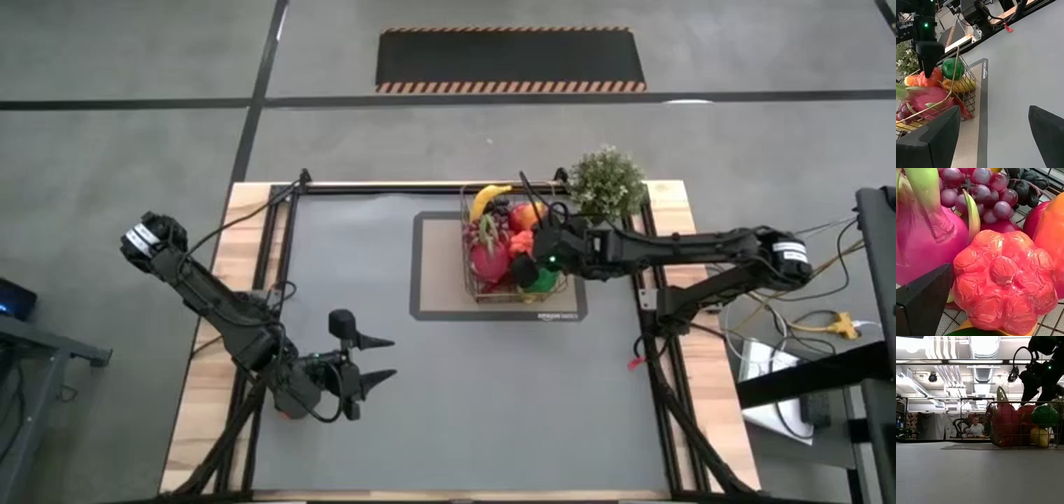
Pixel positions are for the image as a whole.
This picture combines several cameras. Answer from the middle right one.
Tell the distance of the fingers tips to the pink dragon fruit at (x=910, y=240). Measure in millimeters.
76 millimetres
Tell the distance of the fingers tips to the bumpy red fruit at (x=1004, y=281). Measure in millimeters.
9 millimetres
